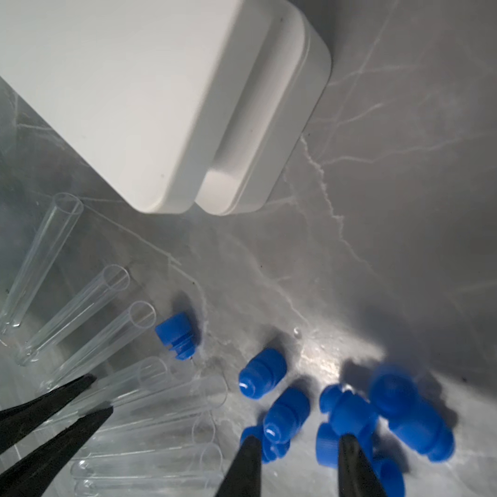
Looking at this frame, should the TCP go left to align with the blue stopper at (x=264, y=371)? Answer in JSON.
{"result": true}
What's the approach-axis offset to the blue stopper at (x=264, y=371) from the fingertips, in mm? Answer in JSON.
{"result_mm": 38}
